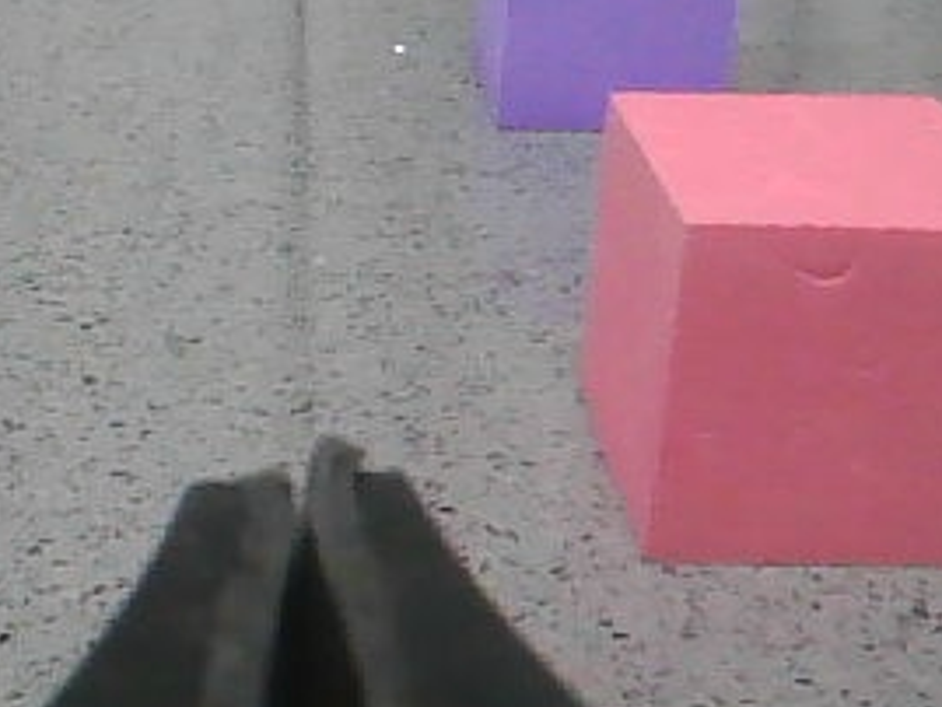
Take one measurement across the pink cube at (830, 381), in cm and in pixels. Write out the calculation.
Real span ≈ 8.1 cm
Endpoints: (828, 560), (834, 94)
Span in the image = √((834 − 828)² + (560 − 94)²) = 466 px
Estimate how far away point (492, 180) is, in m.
0.430
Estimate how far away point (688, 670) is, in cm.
25.4
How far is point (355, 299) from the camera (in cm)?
36.6
